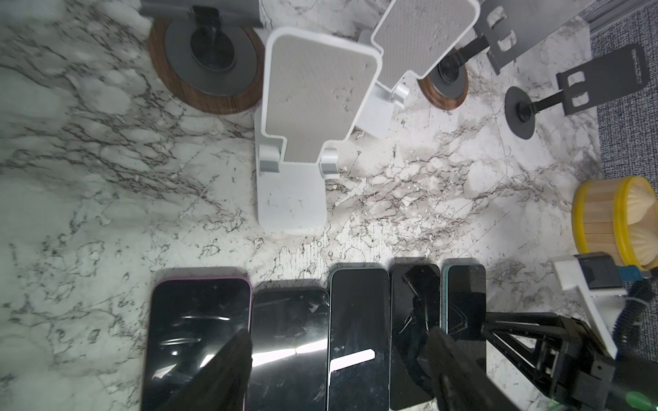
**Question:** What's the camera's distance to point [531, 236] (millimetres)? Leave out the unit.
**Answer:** 376

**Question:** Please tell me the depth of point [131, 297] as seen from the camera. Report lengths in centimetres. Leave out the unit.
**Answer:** 17.3

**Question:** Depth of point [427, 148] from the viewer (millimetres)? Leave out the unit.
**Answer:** 302

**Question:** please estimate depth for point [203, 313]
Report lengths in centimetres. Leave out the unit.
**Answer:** 18.2

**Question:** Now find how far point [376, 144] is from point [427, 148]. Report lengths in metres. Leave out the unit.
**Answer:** 0.079

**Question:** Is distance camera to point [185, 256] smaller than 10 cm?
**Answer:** no

